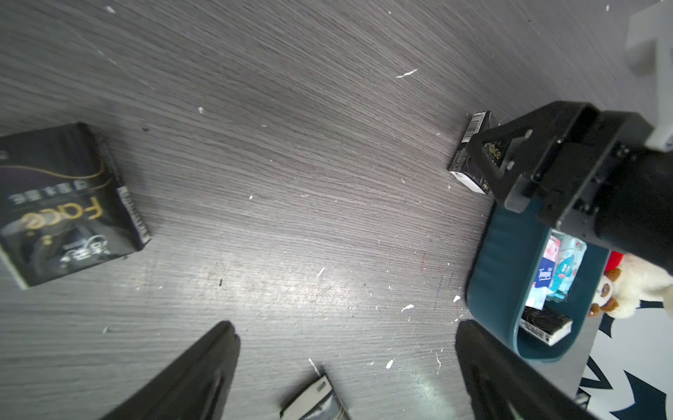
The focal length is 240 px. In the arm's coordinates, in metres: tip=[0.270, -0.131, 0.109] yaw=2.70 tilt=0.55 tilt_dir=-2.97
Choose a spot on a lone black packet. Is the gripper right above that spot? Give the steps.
Lone black packet: pixel (69, 203)
Going straight down, the gripper lands at: (285, 253)
Gap right in the picture ≈ -0.103 m
Gap up in the picture ≈ 0.047 m
Picture right, in the arm's axes = (cos(yaw), sin(yaw)) = (cos(2.70), sin(2.70)) = (-0.904, 0.427)
Picture up, in the arm's axes = (-sin(yaw), cos(yaw)) = (-0.427, -0.904)
Move = gap right × picture right + gap up × picture up = -0.103 × (-0.904, 0.427) + 0.047 × (-0.427, -0.904) = (0.073, -0.086) m
Target = tip + move = (0.270, -0.131) + (0.073, -0.086) = (0.343, -0.217) m
Distance to move = √(0.073² + (-0.086)²) = 0.113 m
Lined up (within 0.02 m)? 0.113 ≥ 0.02, so no
